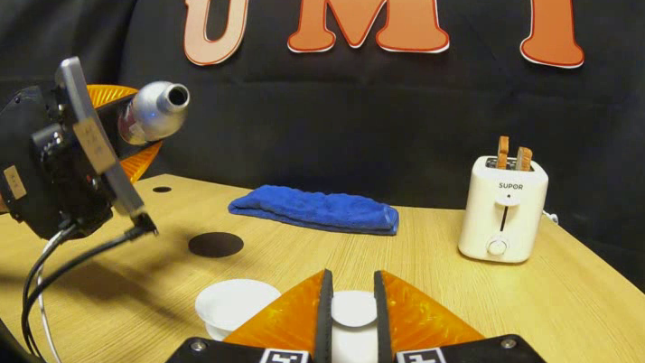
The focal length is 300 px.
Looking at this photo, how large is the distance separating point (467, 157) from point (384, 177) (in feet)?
0.652

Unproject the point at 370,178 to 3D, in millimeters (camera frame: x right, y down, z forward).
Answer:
(114, -7, 676)

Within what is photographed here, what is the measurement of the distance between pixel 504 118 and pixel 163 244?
28.26 inches

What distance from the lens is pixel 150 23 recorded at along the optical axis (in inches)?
31.85

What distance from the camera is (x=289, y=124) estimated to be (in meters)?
0.705

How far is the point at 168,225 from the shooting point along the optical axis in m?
0.544

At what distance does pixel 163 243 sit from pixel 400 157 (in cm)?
53.4

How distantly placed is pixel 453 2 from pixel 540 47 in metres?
0.212

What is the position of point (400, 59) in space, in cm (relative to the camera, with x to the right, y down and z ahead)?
(16.3, -29.1, 54.3)

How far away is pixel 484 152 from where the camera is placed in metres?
0.543

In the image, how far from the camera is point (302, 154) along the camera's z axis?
28.37 inches

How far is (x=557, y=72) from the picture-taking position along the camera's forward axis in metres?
0.390

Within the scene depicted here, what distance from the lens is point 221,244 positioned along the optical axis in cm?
49.3

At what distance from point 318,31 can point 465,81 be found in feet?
1.199

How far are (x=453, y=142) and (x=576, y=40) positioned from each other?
38.4 centimetres

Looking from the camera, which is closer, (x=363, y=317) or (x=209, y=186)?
(x=363, y=317)

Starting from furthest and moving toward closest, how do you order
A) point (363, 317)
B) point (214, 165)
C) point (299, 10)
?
point (214, 165)
point (299, 10)
point (363, 317)

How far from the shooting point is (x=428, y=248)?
1.572 feet

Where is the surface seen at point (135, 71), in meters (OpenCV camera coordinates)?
(-0.750, -0.448, 0.879)

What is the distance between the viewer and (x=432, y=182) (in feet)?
2.041

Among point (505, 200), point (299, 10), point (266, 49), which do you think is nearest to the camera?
point (505, 200)

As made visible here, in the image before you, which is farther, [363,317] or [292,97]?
[292,97]
